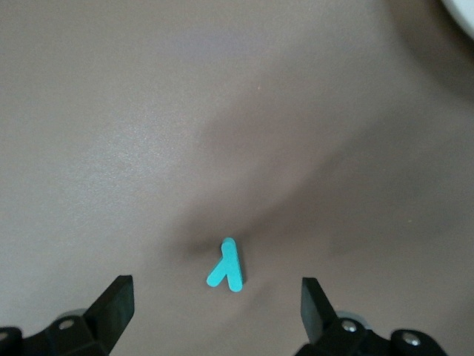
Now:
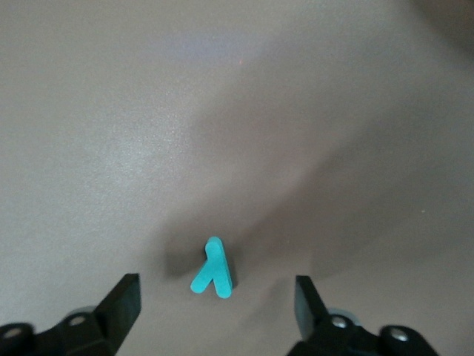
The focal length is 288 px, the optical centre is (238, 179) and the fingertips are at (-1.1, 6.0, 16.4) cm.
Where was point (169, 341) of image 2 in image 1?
[184, 330]
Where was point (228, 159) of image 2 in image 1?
[235, 162]
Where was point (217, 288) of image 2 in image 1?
[230, 282]
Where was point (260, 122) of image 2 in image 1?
[266, 127]
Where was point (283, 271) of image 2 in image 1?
[288, 266]
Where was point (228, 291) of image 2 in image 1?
[239, 286]
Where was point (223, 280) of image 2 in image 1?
[235, 275]
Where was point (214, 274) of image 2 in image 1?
[228, 271]
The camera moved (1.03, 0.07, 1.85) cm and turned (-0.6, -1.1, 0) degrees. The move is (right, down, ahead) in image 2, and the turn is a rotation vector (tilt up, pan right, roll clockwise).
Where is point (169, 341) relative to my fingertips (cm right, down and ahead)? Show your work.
Same point in image 1: (184, 330)
Lens distortion: small
Without the rotation = (184, 330) rotated by (0.6, 1.1, 0) degrees = (190, 326)
Disparity in x = 190 − 169 = 21 px
Pixels from centre = 190 − 238 = -48 px
Depth = (focal length × move right − pixels from centre × move ahead) / disparity = (288 × 1.03 − (-48) × 1.85) / 21 = (296.64 − (-88.8)) / 21 = 385.44 / 21 = 18.4 cm
Right of the camera ≈ -4.5 cm
Down from the camera ≈ 10.5 cm
Offset = (right, down, depth) − fingertips = (-4.5, 10.5, 18.4) − (-1.1, 6.0, 16.4) = (-3.4, 4.5, 2.0) cm
Is that point where the fingertips would close? no
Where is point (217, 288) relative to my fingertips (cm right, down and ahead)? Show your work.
Same point in image 1: (230, 282)
Lens distortion: small
Without the rotation = (230, 282) rotated by (0.6, 1.1, 0) degrees = (236, 279)
Disparity in x = 236 − 217 = 19 px
Pixels from centre = 236 − 238 = -2 px
Depth = (focal length × move right − pixels from centre × move ahead) / disparity = (288 × 1.03 − (-2) × 1.85) / 19 = (296.64 − (-3.7)) / 19 = 300.34 / 19 = 15.8 cm
Right of the camera = (x − centre x) × depth / focal length = (217 − 238) × 15.8 / 288 = -1.2 cm
Down from the camera = (y − centre y) × depth / focal length = (288 − 179) × 15.8 / 288 = 6.0 cm
Offset = (right, down, depth) − fingertips = (-1.2, 6.0, 15.8) − (-1.1, 6.0, 16.4) = (-0.1, 0.0, -0.6) cm
Is that point where the fingertips would close? yes
